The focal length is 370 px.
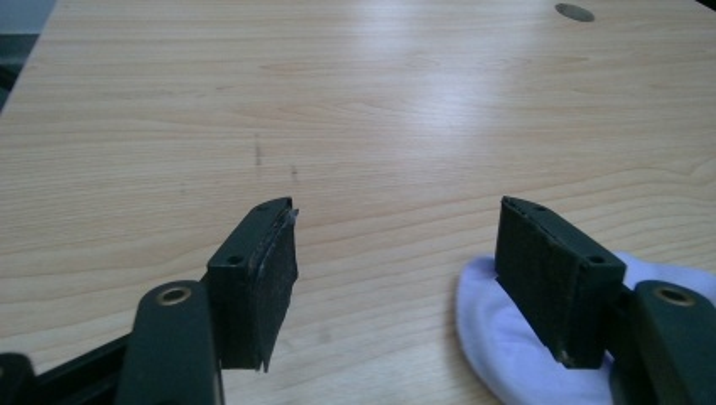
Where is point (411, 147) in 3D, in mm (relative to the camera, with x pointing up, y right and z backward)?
(38, 36, -253)

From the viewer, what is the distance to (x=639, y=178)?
0.26 meters

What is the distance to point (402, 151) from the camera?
9.86 inches

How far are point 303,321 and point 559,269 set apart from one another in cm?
12.2

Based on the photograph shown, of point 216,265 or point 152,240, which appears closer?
point 216,265

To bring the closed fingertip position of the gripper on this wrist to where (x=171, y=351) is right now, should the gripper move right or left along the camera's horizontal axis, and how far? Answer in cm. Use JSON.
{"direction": "left", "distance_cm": 3.7}

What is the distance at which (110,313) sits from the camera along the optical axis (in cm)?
16.0

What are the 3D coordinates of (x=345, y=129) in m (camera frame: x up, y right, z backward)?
(0.052, -0.009, -0.258)

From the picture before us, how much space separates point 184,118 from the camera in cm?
24.4

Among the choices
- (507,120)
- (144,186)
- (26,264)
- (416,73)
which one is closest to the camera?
(26,264)

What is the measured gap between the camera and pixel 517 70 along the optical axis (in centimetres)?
34.2

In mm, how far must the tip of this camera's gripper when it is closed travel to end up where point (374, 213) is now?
100

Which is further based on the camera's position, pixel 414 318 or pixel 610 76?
pixel 610 76

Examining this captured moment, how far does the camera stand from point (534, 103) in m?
0.31

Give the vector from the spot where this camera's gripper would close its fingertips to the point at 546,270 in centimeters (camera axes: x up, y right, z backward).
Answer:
(-0.7, 3.1, 3.4)

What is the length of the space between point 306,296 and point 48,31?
1.019ft

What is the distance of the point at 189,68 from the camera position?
282 millimetres

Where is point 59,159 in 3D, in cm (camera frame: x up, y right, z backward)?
(2.5, -17.3, -21.1)

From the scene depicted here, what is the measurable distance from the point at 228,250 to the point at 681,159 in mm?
351

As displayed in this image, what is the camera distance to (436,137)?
0.26 m

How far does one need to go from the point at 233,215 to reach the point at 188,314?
14.5 cm

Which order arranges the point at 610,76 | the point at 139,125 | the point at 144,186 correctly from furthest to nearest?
the point at 610,76 → the point at 139,125 → the point at 144,186

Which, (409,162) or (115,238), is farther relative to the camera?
(409,162)

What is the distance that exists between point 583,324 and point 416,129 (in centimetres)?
21.0

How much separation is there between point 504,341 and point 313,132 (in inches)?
6.71

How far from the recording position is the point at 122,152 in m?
0.22

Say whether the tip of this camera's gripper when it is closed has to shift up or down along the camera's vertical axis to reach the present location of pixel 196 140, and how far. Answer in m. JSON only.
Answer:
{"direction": "up", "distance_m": 0.047}
